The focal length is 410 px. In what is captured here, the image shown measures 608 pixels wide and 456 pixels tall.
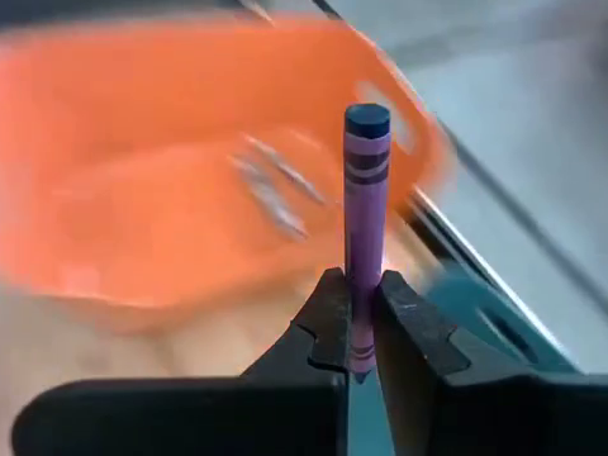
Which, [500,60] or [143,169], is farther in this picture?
[500,60]

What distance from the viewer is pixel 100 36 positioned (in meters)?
0.29

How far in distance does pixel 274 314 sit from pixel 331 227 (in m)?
0.10

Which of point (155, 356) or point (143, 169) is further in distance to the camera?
point (143, 169)

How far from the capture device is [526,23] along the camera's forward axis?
2.48 meters

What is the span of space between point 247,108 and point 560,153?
193.3 cm

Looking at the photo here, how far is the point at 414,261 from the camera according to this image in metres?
0.37

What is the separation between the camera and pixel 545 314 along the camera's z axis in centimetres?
134.5

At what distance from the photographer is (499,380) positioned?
0.05 m

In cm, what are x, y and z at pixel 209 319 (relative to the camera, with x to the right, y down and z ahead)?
(-6.9, 6.8, 31.1)

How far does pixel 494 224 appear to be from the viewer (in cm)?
153.4

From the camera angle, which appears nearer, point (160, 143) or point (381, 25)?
point (160, 143)

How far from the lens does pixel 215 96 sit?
1.181 feet

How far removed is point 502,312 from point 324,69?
25.0cm

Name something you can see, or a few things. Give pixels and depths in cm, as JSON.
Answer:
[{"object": "purple crayon", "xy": [366, 217], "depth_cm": 8.6}]

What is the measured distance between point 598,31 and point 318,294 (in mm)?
3465

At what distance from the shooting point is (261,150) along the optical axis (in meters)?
0.40

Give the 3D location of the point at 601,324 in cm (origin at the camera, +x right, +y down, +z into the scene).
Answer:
(104.1, 34.0, 135.9)
